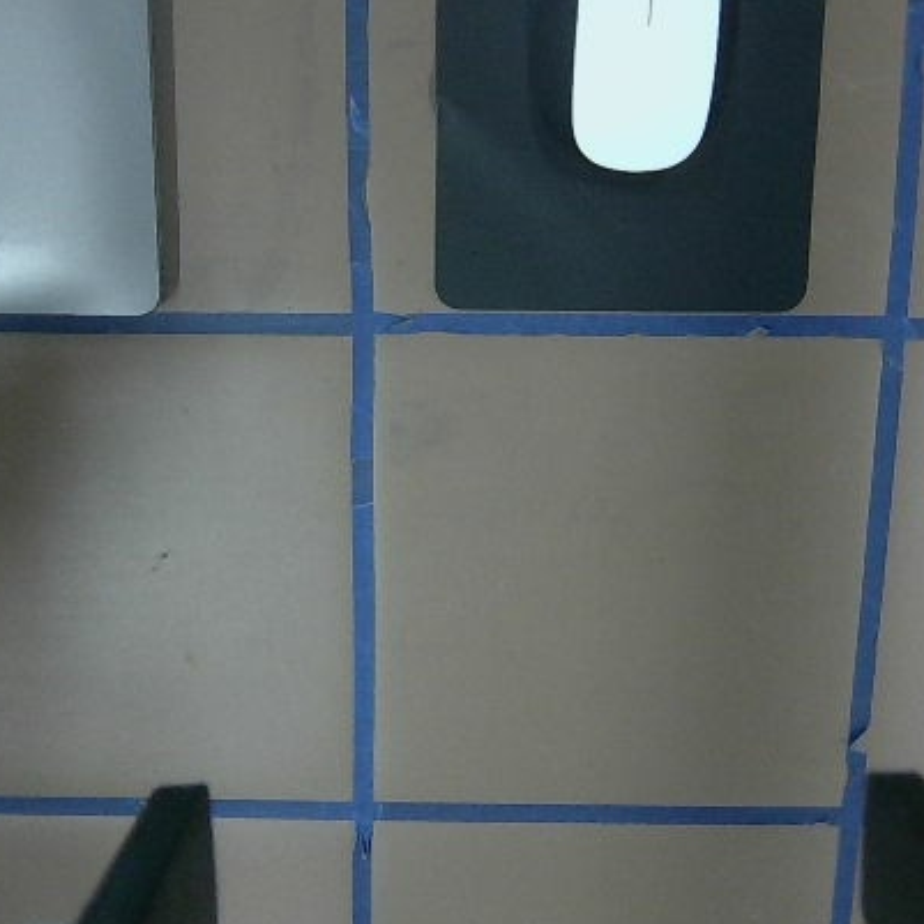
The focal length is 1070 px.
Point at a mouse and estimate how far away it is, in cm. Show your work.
Pixel: (648, 1)
Edge pixels: (577, 24), (717, 35)
Apparent span = sqrt((717 - 577)^2 + (35 - 24)^2) = 140 px
True span ≈ 5.8 cm
Distance from the camera = focal length * true span / apparent span = 1070 * 5.8 / 140 = 44.3 cm
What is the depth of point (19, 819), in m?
0.530
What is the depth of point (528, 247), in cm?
47.4
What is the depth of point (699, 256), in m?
0.474
